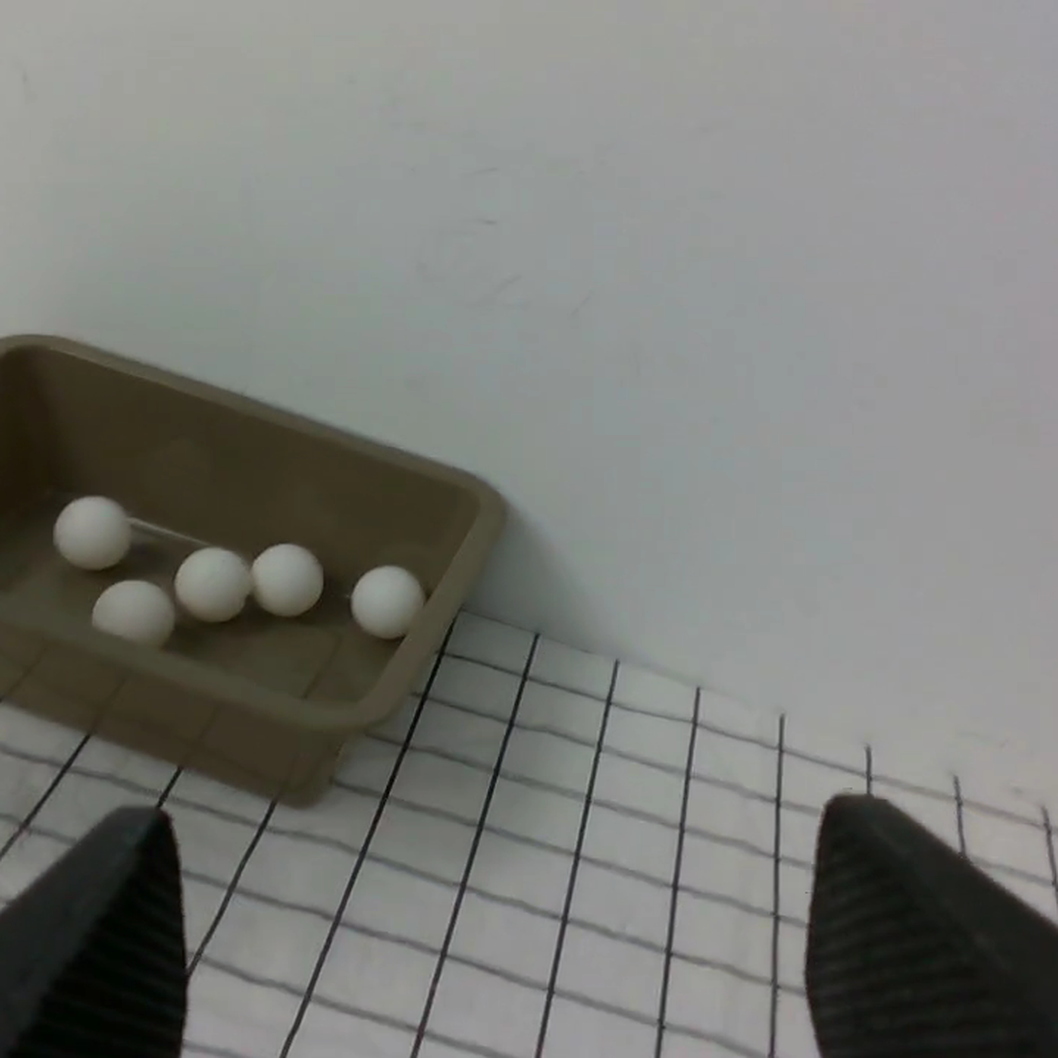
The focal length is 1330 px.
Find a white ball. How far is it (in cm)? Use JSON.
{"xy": [387, 597], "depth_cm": 65.6}
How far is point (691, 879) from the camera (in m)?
0.57
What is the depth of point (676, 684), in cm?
68.4
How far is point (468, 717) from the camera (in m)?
0.64
